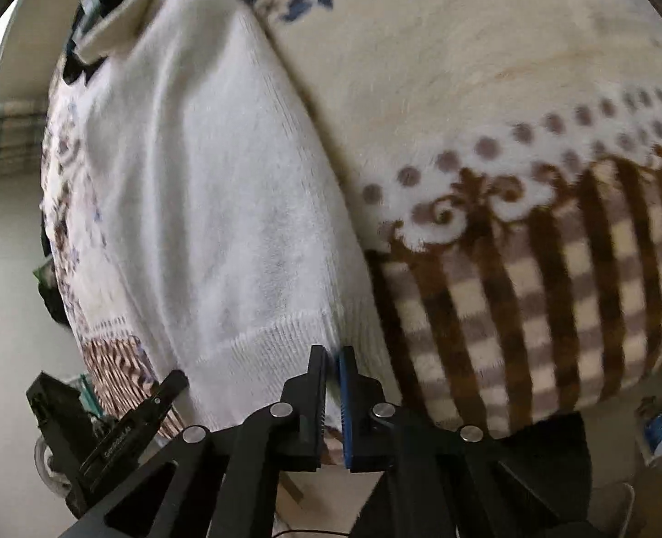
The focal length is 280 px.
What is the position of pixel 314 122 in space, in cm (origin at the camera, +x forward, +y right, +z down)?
(13.6, -0.9, -7.8)

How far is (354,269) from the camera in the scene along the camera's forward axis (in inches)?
5.19

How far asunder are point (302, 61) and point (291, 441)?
0.177 metres

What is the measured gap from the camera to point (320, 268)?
0.132 m

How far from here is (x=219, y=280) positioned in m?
0.181

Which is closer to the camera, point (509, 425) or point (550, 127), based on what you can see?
point (550, 127)

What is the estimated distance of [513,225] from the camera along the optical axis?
104 millimetres

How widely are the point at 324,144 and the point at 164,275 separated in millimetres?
163

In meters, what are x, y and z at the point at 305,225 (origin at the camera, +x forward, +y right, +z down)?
(0.135, -0.012, -0.021)

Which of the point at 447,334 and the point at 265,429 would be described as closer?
the point at 265,429

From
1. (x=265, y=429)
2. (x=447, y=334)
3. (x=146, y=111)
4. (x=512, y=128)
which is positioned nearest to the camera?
(x=265, y=429)

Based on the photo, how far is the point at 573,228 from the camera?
0.089 metres

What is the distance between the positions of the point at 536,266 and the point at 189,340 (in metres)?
0.245

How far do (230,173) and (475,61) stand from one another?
0.148 m

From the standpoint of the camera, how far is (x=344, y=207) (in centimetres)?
13.3

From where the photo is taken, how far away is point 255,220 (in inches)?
6.08

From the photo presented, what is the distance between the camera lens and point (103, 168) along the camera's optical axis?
0.830 ft

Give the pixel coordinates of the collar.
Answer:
(113,30)
